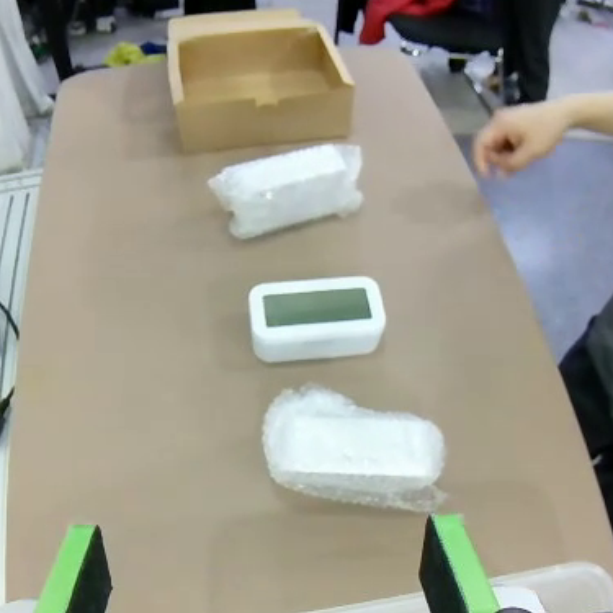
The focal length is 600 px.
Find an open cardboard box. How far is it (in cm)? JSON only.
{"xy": [257, 74], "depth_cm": 88.3}
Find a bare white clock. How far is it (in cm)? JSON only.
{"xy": [316, 317], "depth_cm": 59.7}
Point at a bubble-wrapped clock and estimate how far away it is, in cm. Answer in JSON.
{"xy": [286, 188], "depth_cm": 65.3}
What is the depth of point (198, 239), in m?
0.710
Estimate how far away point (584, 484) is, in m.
0.539
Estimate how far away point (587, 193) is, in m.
2.028
